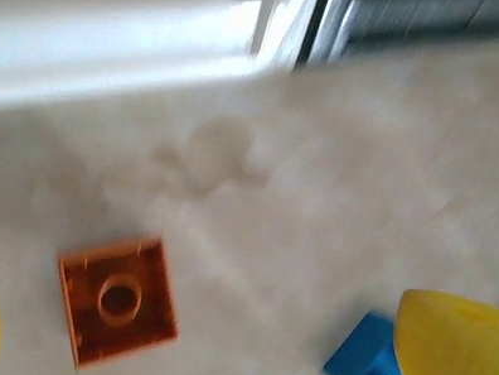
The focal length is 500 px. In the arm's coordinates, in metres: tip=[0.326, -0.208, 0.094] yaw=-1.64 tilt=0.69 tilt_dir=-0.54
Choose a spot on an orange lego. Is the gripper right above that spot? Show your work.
Orange lego: pixel (120, 299)
Where the gripper would land: (128, 273)
Gap right in the picture ≈ -0.002 m
Gap up in the picture ≈ -0.008 m
Picture right, in the arm's axes = (cos(yaw), sin(yaw)) = (cos(-1.64), sin(-1.64)) = (-0.069, -0.998)
Picture up, in the arm's axes = (-sin(yaw), cos(yaw)) = (0.998, -0.069)
Move = gap right × picture right + gap up × picture up = -0.002 × (-0.069, -0.998) + (-0.008) × (0.998, -0.069) = (-0.008, 0.003) m
New position = tip + move = (0.326, -0.208) + (-0.008, 0.003) = (0.318, -0.205) m
Distance to move = √((-0.008)² + 0.003²) = 0.009 m
Lined up (within 0.02 m)? 0.009 < 0.02, so yes
